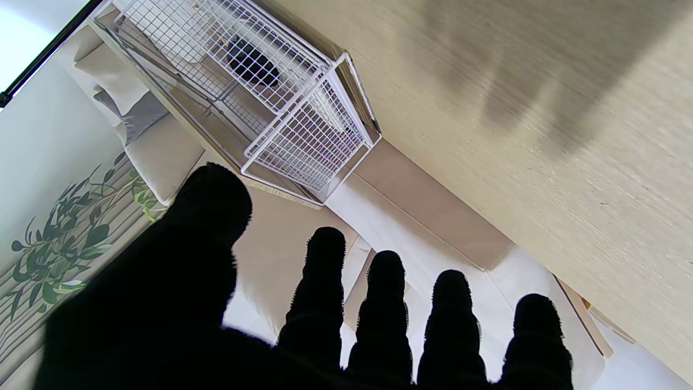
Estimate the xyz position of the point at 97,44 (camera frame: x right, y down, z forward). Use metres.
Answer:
(-0.691, -0.414, 0.788)

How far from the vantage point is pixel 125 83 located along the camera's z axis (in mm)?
757

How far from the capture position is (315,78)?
327 mm

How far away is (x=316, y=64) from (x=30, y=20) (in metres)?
1.04

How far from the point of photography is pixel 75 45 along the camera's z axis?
2.579 feet

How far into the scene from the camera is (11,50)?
0.80 metres

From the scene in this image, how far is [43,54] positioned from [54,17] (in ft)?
0.42

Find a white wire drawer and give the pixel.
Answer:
(303, 124)

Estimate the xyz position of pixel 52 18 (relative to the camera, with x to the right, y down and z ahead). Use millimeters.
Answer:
(-843, -501, 810)

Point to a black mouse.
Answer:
(252, 63)

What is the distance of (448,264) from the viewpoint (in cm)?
50.0

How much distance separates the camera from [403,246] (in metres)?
0.52

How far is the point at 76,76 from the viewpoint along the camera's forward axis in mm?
766

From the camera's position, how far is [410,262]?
1.693ft
